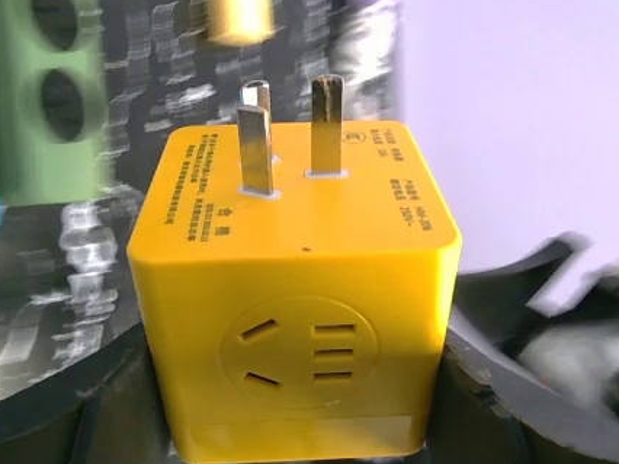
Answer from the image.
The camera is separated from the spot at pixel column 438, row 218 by 10.4 centimeters.
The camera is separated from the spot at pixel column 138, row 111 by 37.4 centimeters.
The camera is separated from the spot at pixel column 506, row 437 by 8.3 centimeters.
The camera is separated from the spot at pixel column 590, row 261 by 76.2 centimeters.
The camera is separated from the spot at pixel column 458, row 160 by 83.9 centimeters.
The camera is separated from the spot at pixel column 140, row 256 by 9.5 centimeters.
